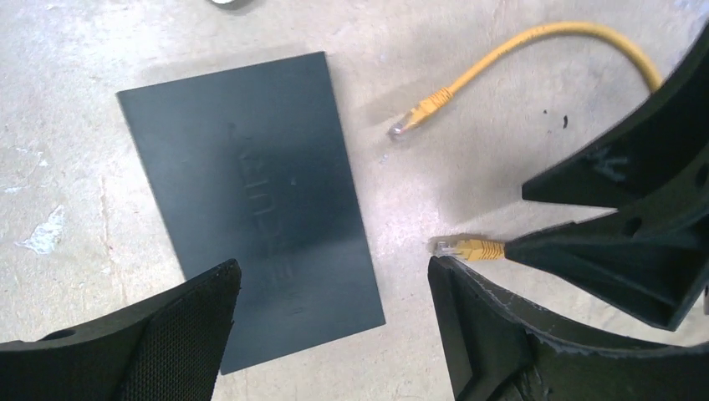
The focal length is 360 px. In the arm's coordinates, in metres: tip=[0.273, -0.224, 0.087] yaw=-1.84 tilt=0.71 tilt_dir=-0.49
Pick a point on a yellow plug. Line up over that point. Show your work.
Yellow plug: pixel (473, 250)
Where the gripper would land: (327, 233)
Error right in the image ≈ 0.097 m
Error up in the image ≈ -0.019 m
Image right, in the arm's axes = (cos(yaw), sin(yaw)) = (cos(-1.84), sin(-1.84)) = (-0.266, -0.964)
Image up, in the arm's axes = (-sin(yaw), cos(yaw)) = (0.964, -0.266)
Move = error right × image right + error up × image up = 0.097 × (-0.266, -0.964) + (-0.019) × (0.964, -0.266) = (-0.044, -0.088) m
Goal = tip + move = (0.273, -0.224) + (-0.044, -0.088) = (0.229, -0.312) m
Length of the move = √((-0.044)² + (-0.088)²) = 0.098 m
Lined up before the move (within 0.02 m)? 0.098 ≥ 0.02, so no
